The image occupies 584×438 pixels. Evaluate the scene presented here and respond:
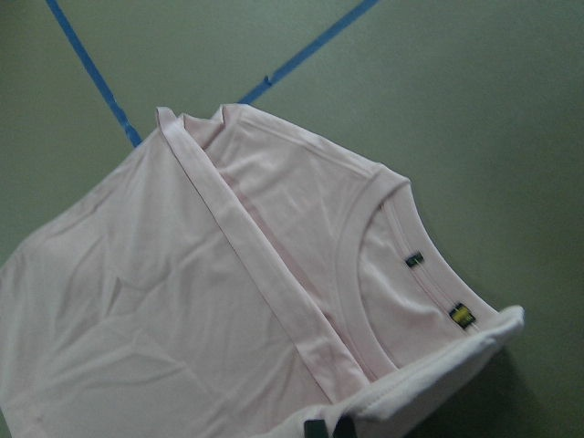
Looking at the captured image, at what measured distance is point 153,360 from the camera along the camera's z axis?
34.3cm

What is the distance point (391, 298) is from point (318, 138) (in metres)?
0.14

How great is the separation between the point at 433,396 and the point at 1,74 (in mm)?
520

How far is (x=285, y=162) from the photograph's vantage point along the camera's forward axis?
13.74 inches

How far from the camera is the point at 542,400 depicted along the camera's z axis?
27.0 centimetres

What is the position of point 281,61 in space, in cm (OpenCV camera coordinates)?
(-1.0, -13.7, 37.0)

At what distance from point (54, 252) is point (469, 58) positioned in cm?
39.3

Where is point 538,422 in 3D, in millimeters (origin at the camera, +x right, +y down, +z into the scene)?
(157, 131, 268)

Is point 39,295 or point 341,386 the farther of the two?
point 39,295

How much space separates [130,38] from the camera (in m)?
0.42

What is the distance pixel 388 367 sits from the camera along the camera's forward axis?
29.8cm

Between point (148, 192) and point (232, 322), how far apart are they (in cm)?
14.0

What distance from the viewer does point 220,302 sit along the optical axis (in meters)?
0.34

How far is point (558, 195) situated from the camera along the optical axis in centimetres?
29.4

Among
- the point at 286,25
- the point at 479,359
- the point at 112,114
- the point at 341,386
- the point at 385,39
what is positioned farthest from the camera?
the point at 112,114

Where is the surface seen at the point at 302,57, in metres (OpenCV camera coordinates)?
(0.008, -0.139, 0.365)

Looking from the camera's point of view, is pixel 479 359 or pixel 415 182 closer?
pixel 479 359

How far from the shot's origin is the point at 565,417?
265 millimetres

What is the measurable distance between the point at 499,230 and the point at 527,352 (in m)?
0.08

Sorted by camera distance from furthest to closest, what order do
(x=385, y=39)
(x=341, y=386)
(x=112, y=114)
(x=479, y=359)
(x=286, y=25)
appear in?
1. (x=112, y=114)
2. (x=286, y=25)
3. (x=385, y=39)
4. (x=341, y=386)
5. (x=479, y=359)

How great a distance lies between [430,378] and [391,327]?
0.324 feet

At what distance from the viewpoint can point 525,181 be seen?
0.30 meters
